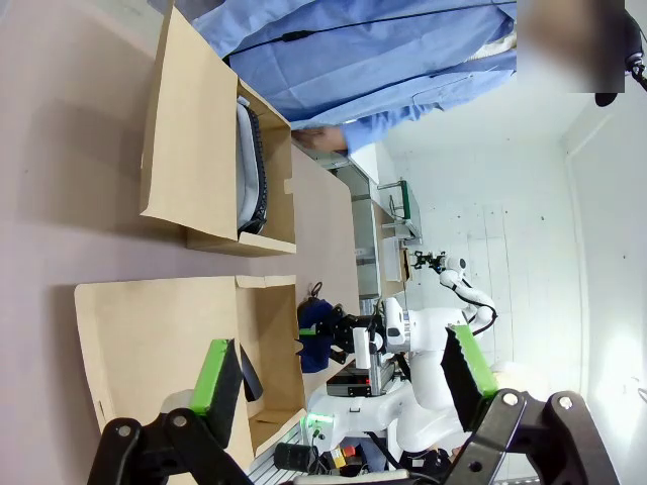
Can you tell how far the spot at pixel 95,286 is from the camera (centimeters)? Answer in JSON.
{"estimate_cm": 29.4}

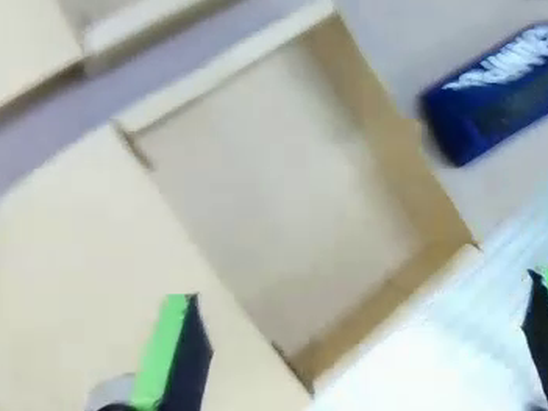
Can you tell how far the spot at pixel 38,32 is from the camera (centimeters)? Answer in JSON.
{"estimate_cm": 33.4}

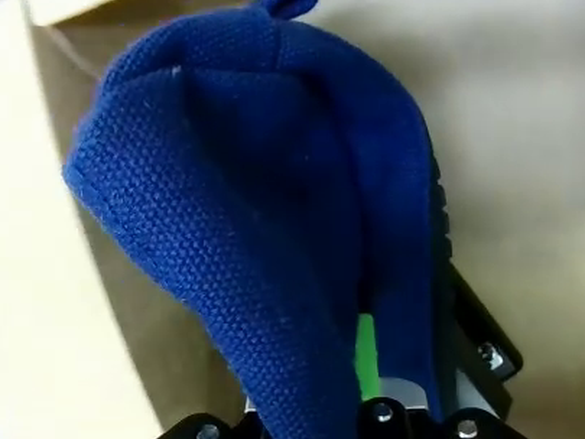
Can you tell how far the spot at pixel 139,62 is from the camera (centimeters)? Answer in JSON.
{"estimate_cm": 9.1}

